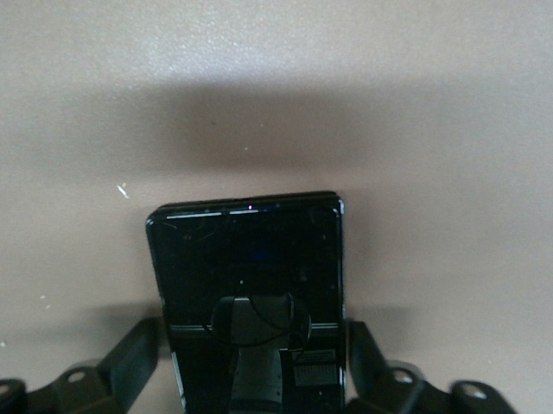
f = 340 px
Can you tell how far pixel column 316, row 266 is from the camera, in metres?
0.125 m
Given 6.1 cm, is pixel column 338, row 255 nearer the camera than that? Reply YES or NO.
NO
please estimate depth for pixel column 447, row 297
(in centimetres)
14.3 cm
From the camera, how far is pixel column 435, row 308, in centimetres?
14.4 cm
